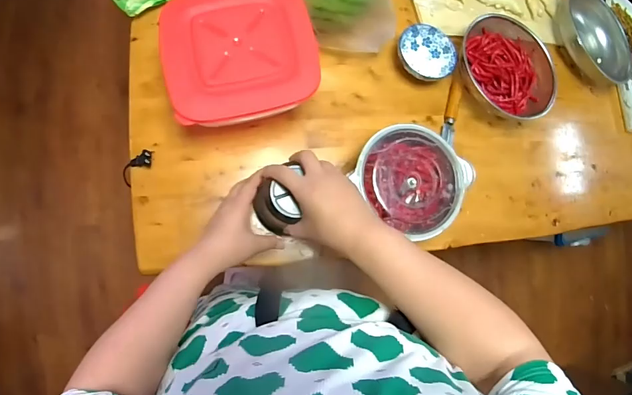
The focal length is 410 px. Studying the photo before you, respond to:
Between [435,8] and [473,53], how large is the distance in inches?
4.64

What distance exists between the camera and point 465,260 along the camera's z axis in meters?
1.60

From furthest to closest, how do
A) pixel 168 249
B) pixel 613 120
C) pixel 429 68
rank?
pixel 613 120 > pixel 429 68 > pixel 168 249

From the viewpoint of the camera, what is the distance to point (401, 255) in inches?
17.24

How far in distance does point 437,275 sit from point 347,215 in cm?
12.5

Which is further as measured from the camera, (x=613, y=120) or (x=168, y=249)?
(x=613, y=120)

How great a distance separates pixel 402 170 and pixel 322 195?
0.613 feet

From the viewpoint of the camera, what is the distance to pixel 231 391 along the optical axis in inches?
9.94

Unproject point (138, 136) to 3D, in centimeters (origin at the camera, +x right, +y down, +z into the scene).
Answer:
(-30.5, -11.0, 65.6)

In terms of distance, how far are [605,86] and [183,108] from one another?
972 millimetres

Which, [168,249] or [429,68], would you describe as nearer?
[168,249]

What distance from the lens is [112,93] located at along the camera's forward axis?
131.2 cm

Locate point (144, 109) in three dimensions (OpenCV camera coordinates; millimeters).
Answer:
(-296, -157, 660)

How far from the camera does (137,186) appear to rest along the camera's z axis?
0.65 meters

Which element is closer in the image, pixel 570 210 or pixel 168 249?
pixel 168 249

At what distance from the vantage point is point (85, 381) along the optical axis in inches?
12.94

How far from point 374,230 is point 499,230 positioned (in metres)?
0.40

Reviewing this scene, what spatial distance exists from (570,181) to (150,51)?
2.922ft

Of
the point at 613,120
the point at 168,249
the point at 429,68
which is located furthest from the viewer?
the point at 613,120

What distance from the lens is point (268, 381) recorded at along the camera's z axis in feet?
0.85

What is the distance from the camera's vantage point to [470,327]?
370mm

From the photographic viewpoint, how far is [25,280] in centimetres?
127.1

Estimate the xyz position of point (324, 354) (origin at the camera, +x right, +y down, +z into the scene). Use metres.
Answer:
(0.007, 0.123, 0.305)
